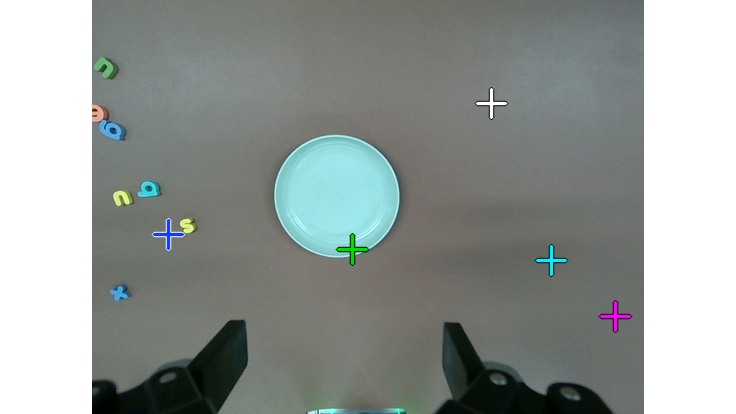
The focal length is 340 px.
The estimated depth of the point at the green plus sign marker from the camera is 0.56 meters.
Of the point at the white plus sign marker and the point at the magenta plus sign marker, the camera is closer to the point at the white plus sign marker.
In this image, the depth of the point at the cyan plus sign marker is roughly 0.59 meters.
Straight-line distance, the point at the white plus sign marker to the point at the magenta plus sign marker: 0.47 meters.
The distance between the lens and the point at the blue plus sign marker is 0.57 meters.
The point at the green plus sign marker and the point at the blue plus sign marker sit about 0.32 meters from each other.
